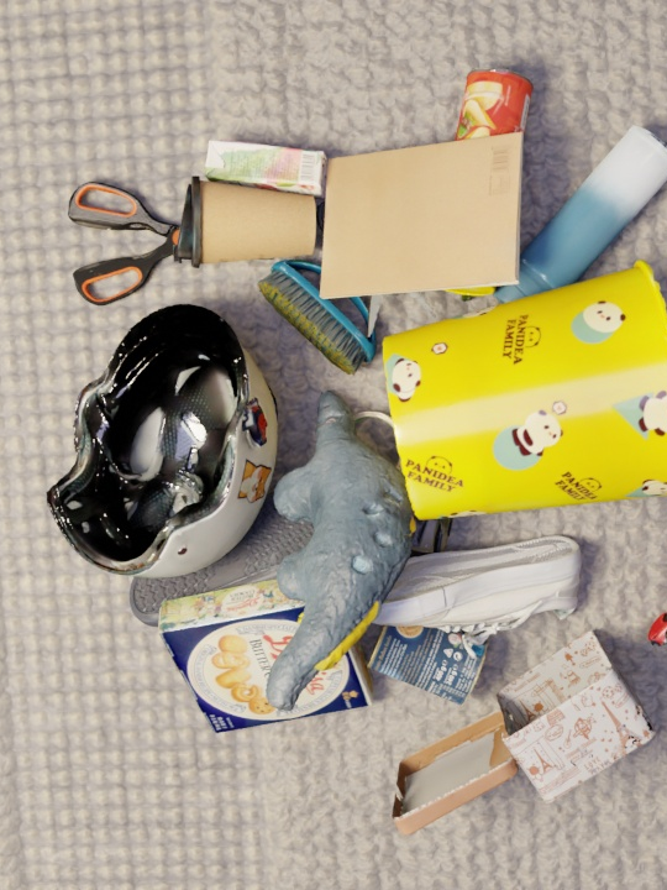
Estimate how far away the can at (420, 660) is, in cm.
119.5
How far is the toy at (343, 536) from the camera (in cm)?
109.7
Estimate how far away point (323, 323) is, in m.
1.160
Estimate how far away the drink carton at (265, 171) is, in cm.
118.0
